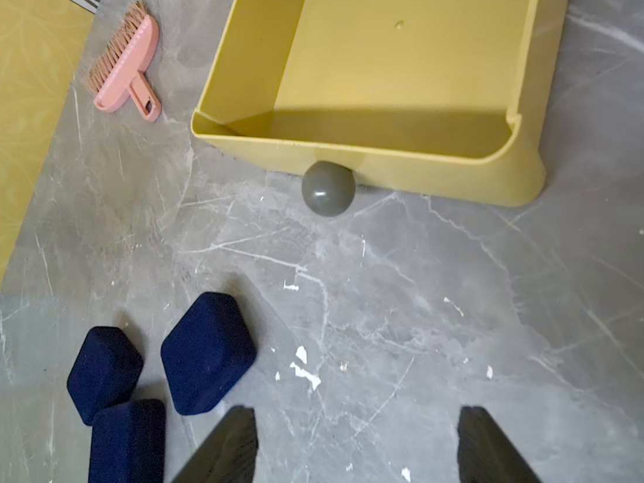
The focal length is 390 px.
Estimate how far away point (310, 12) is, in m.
0.30
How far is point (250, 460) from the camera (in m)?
0.09
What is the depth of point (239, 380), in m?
0.25
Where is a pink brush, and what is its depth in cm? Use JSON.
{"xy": [117, 76], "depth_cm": 47.6}
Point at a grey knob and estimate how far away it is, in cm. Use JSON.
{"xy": [327, 180], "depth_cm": 20.4}
